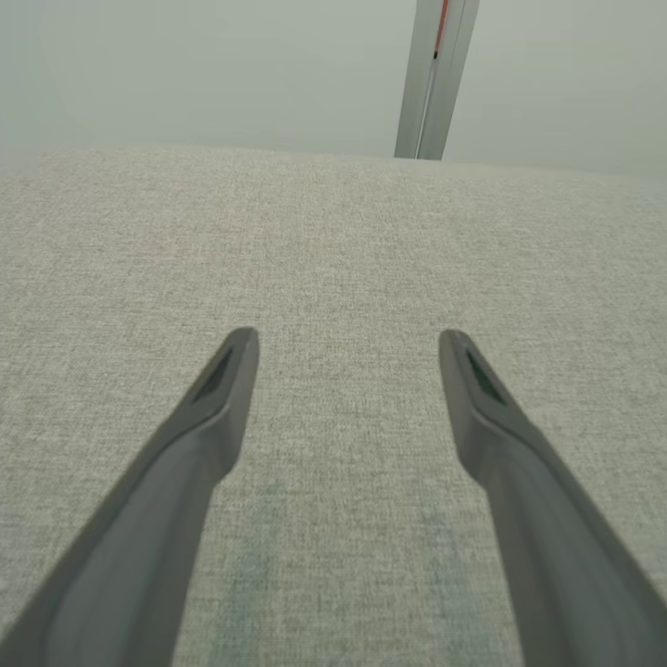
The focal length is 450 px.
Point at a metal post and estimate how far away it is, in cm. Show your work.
Position in the image: (434, 79)
Edges: (406, 74), (459, 82)
Size in the image = √((459 - 406)² + (82 - 74)²) = 54 px
Real size ≈ 7.2 cm
Depth = focal length · real size / size in the image = 450 · 7.2 / 54 = 60.0 cm
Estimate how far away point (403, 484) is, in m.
0.142
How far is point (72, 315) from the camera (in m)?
0.188
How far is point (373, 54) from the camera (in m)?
0.571
